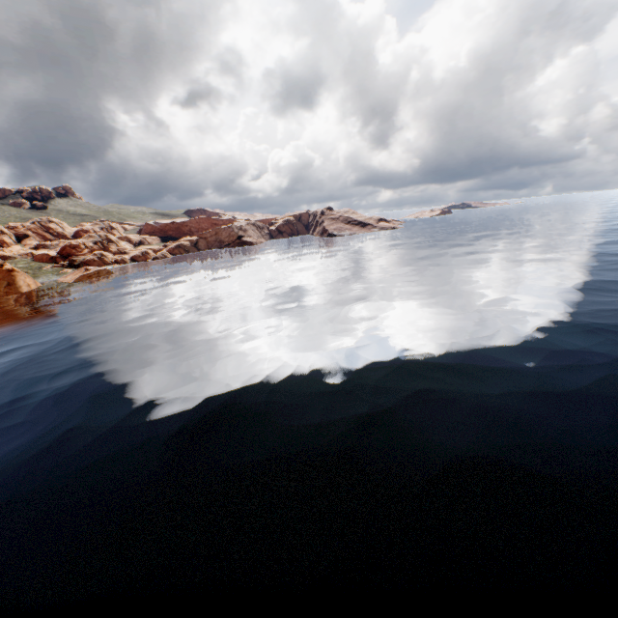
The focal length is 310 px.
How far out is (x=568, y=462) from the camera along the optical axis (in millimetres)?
10047

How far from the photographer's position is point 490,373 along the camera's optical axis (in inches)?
612

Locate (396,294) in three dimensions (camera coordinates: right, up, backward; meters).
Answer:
(8.68, 1.39, -30.69)

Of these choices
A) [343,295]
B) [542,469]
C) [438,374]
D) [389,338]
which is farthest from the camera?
[343,295]

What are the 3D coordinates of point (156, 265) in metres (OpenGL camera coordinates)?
(-39.16, 11.31, -79.56)

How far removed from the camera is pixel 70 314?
37156 millimetres

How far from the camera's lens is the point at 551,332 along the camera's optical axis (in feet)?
62.9

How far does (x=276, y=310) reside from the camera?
29.8 meters

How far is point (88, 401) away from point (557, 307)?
31654 mm

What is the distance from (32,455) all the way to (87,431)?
1979 mm

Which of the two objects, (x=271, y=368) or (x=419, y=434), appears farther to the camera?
(x=271, y=368)

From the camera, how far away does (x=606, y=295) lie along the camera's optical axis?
24.4 meters

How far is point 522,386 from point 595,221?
84.6 metres

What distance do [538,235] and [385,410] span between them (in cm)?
6547

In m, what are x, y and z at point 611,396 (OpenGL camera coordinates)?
(12.67, -3.66, -12.94)

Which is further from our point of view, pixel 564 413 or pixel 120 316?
pixel 120 316

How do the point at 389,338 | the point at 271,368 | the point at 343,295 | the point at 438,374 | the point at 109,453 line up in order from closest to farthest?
1. the point at 109,453
2. the point at 438,374
3. the point at 271,368
4. the point at 389,338
5. the point at 343,295

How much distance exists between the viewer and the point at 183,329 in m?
27.1

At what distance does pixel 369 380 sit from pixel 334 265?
122 ft

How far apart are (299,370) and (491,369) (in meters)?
10.1

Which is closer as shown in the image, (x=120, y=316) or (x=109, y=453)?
(x=109, y=453)

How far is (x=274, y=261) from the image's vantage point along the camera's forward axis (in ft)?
209

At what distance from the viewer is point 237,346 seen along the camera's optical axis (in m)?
22.3
